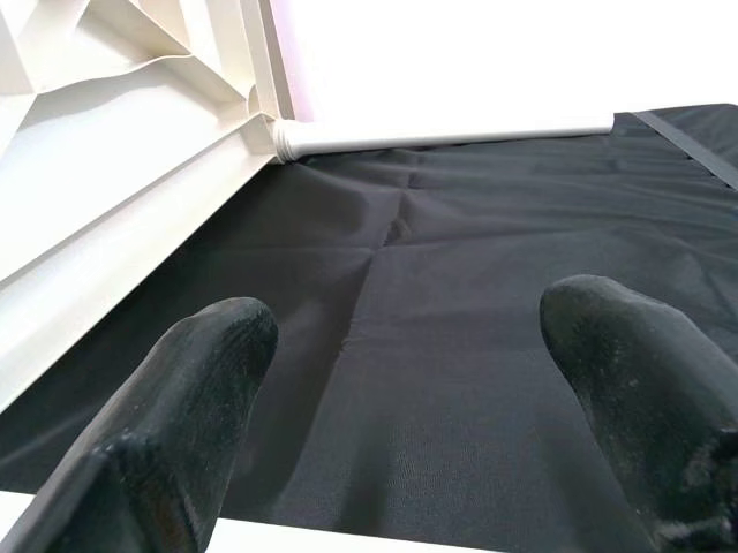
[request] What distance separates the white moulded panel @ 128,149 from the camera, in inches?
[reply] 12.0 inches
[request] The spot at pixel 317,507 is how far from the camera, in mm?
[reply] 189 millimetres
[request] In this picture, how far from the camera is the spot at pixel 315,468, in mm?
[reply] 208 millimetres
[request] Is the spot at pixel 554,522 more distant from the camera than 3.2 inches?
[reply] Yes
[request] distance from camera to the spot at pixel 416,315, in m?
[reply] 0.303 metres
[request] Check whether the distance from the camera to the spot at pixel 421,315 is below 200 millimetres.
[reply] No
